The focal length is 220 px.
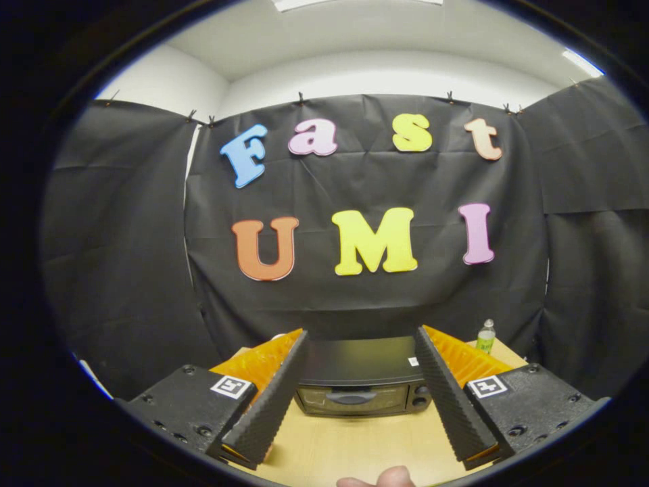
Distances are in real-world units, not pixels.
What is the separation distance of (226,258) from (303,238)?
380 millimetres

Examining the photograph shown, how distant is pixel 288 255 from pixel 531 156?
1.371m

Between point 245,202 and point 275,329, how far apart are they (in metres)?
0.656

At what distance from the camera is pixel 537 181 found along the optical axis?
64.7 centimetres

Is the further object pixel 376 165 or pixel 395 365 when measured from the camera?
pixel 376 165

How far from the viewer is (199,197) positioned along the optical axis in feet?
3.113

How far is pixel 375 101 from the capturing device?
85.7 centimetres

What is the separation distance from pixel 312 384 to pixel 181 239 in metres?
0.937

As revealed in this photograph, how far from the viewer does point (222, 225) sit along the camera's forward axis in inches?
37.04

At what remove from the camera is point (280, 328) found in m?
0.865

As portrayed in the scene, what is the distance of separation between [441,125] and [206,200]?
4.056 feet

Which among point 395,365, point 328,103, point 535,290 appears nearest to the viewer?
point 395,365

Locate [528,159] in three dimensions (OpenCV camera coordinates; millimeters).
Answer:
(1019, -529, 656)

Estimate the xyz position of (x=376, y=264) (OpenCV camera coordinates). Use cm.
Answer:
(20.7, 9.8, 84.8)

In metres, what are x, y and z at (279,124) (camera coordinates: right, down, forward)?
(-0.267, -0.704, 0.954)

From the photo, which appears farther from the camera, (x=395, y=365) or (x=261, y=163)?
(x=261, y=163)

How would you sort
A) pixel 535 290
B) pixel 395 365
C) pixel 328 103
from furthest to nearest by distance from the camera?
pixel 328 103 → pixel 535 290 → pixel 395 365

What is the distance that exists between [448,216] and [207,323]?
4.156 ft

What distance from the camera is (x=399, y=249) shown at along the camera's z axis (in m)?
0.836

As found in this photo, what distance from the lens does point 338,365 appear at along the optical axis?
0.435 meters

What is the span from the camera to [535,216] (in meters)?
0.659

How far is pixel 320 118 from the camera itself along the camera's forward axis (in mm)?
915

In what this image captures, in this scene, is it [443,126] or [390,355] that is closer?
[390,355]
